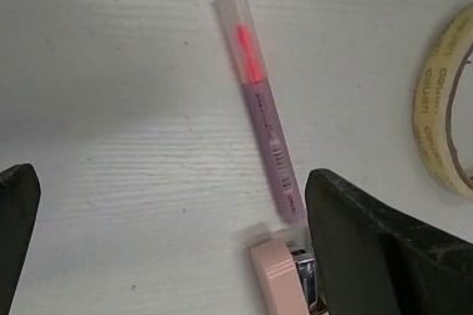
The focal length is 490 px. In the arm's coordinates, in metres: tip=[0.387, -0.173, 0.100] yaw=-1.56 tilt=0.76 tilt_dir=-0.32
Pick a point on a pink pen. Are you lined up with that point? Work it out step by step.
Pink pen: at (235, 14)
Where the gripper would land, going straight down: (127, 131)
Error right in the image ≈ 0.047 m
Error up in the image ≈ 0.052 m
Image right, in the arm's axes = (cos(yaw), sin(yaw)) = (cos(-1.56), sin(-1.56)) = (0.011, -1.000)
Image up, in the arm's axes = (-sin(yaw), cos(yaw)) = (1.000, 0.011)
Move = error right × image right + error up × image up = 0.047 × (0.011, -1.000) + 0.052 × (1.000, 0.011) = (0.053, -0.046) m
New position = tip + move = (0.387, -0.173) + (0.053, -0.046) = (0.440, -0.219) m
Distance to move = √(0.053² + (-0.046)²) = 0.070 m
Lined up (within 0.02 m)? 0.070 ≥ 0.02, so no
